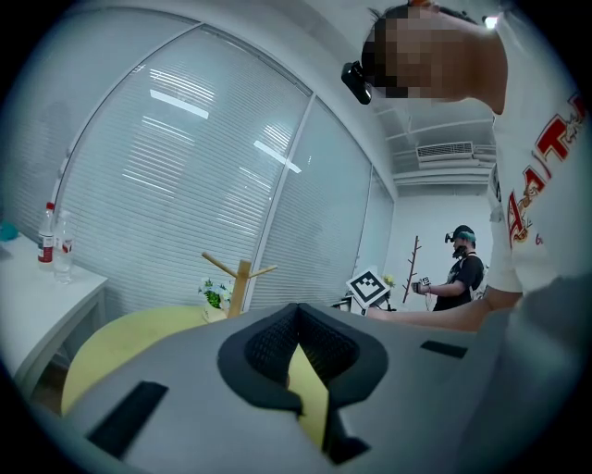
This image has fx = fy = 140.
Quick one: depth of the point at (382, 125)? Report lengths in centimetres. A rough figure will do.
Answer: around 175 cm
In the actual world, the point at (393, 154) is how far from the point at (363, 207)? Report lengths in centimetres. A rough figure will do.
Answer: around 174 cm
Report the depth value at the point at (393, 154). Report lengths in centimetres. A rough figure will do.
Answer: around 205 cm
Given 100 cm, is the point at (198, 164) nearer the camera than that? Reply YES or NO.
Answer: YES
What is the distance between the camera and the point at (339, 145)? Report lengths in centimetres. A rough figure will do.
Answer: around 111 cm
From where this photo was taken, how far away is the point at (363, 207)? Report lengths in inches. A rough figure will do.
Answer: around 55 in
